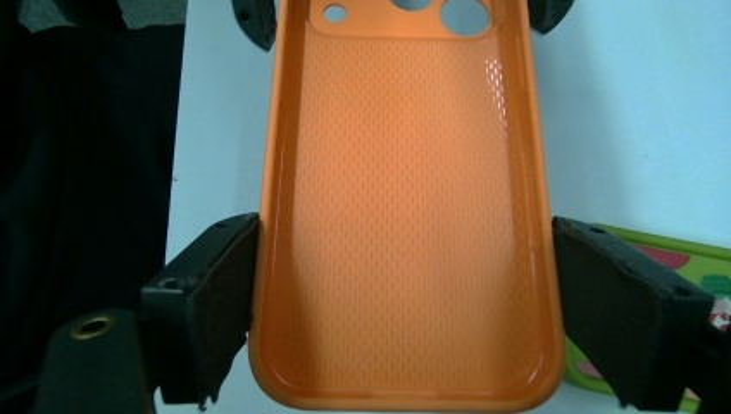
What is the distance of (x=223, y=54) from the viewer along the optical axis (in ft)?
0.72

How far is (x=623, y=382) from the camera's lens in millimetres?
67

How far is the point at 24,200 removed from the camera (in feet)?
0.71

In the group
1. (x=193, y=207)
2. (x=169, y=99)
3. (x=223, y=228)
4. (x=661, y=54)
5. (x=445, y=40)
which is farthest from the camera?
(x=169, y=99)

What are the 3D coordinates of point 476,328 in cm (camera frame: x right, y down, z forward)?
(2.6, 2.8, 8.6)

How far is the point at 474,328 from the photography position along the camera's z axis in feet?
0.28

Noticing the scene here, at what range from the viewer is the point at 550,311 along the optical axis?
0.271 feet

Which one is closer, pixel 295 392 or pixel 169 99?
pixel 295 392

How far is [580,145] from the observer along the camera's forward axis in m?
0.20

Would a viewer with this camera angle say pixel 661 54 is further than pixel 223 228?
Yes

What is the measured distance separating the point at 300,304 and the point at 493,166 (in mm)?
60

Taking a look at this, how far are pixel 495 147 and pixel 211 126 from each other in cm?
16.2

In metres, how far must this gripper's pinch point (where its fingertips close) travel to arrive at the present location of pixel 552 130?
0.14

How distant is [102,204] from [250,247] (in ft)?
0.73

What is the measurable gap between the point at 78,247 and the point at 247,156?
0.14 meters

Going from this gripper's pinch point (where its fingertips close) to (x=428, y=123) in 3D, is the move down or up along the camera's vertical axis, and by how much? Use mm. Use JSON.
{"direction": "up", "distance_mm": 31}

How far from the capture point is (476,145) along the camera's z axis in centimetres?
9.9

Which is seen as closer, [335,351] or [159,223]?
[335,351]

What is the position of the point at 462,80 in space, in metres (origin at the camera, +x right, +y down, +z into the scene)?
(0.027, -0.035, 0.103)

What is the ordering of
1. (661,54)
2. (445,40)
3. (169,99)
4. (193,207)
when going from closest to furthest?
(445,40), (193,207), (661,54), (169,99)

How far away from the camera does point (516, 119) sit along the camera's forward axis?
0.323ft

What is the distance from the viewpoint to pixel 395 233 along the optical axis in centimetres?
9.3

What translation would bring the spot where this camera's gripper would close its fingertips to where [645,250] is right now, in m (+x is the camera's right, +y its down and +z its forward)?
(0.124, 0.012, 0.064)

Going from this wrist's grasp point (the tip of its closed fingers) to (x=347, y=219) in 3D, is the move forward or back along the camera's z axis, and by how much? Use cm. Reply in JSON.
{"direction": "back", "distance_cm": 1.9}

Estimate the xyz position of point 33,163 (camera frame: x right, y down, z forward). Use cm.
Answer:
(-19.9, -2.7, 22.3)

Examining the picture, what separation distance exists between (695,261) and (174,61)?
0.34m

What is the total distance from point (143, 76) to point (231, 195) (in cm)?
15.0
